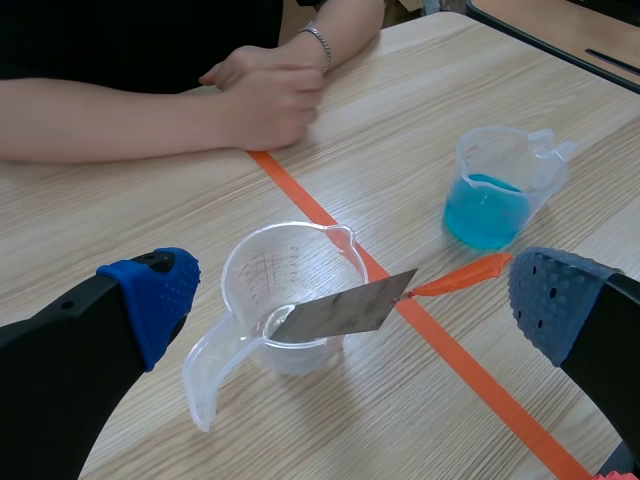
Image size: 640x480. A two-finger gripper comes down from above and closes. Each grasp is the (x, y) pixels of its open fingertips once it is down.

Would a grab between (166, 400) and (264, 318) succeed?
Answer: Yes

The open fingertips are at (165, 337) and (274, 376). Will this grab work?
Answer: No

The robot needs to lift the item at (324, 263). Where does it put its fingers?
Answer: [[274, 373], [277, 312]]

